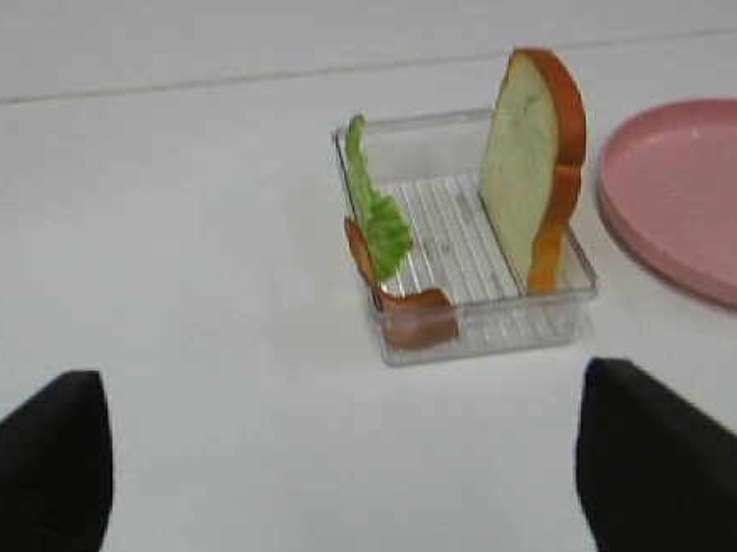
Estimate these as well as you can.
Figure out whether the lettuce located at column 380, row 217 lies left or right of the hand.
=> To grasp the lettuce located at column 380, row 217, the jaws have to slide right.
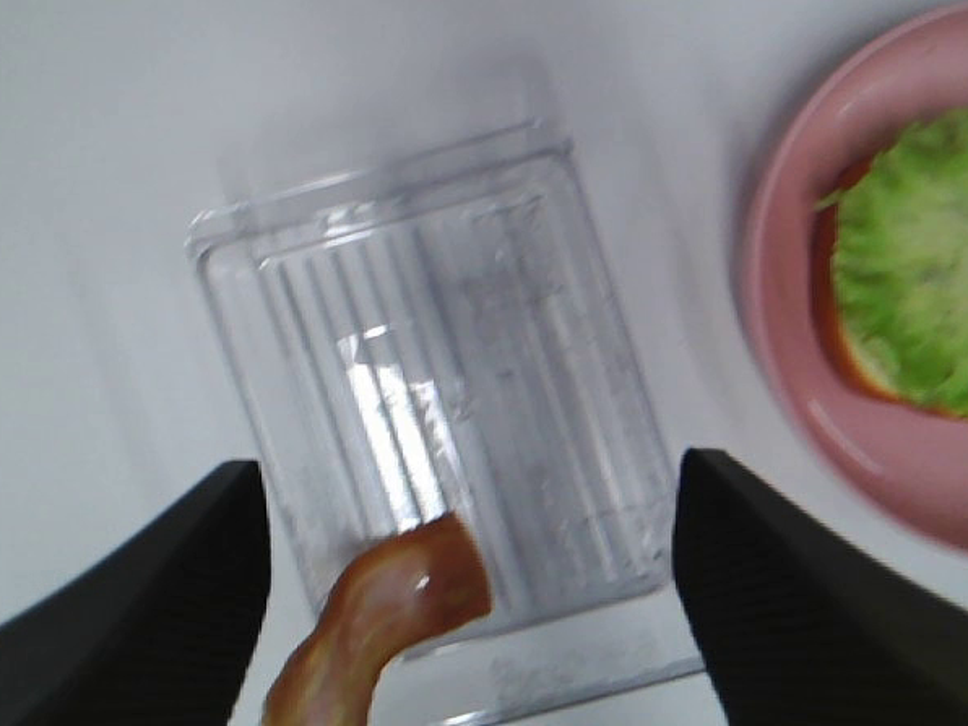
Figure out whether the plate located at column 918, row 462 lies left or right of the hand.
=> To grasp the plate located at column 918, row 462, the jaws have to slide right.
